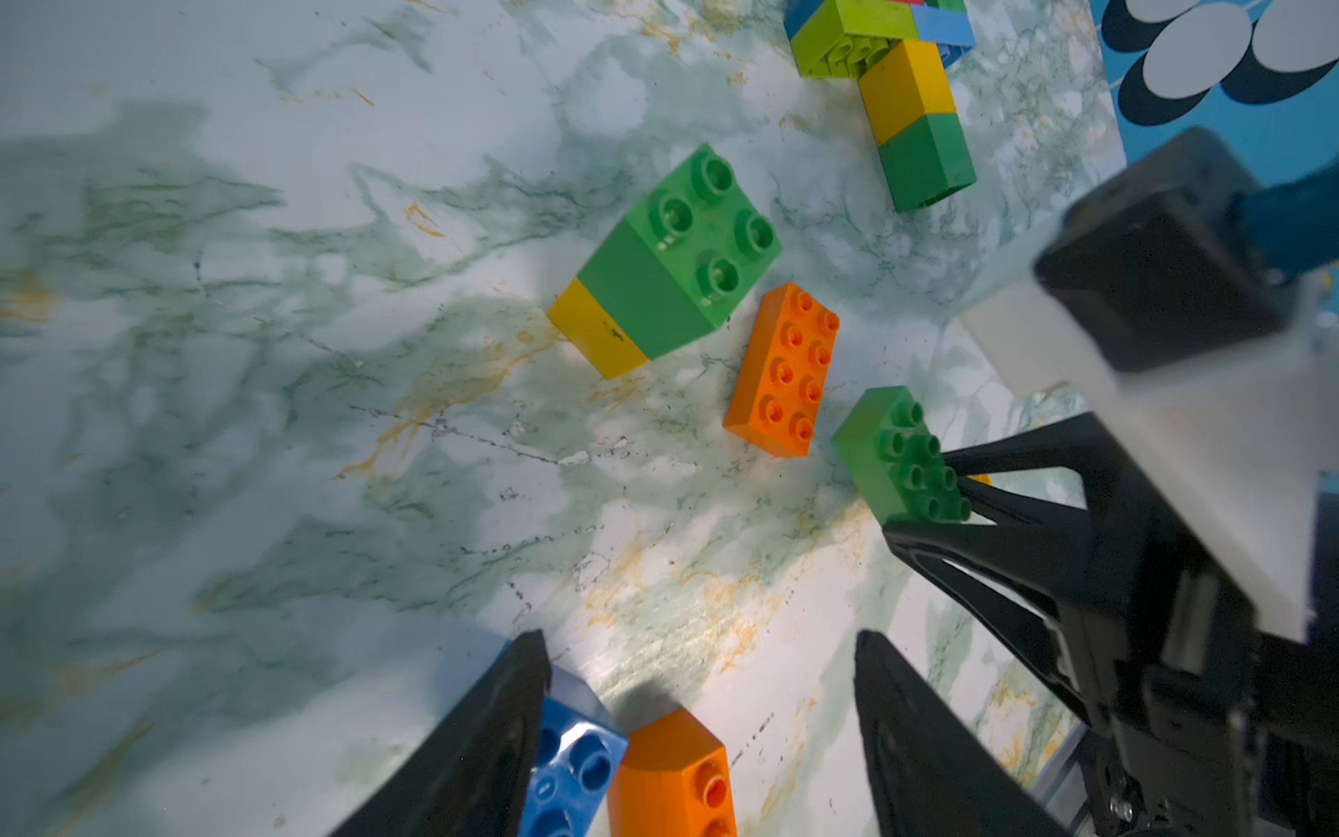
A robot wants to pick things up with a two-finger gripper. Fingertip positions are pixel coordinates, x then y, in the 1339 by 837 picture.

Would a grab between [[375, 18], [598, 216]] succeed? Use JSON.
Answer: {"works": false, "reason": "finger_hits_object"}

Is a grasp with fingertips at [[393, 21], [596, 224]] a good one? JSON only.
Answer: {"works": false, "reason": "finger_hits_object"}

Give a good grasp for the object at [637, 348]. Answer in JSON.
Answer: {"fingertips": [[593, 191], [723, 349]]}

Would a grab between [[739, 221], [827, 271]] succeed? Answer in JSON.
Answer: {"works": false, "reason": "misses"}

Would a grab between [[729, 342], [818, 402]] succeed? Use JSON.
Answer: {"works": true}

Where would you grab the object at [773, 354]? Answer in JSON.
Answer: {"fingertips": [[713, 345], [823, 426]]}

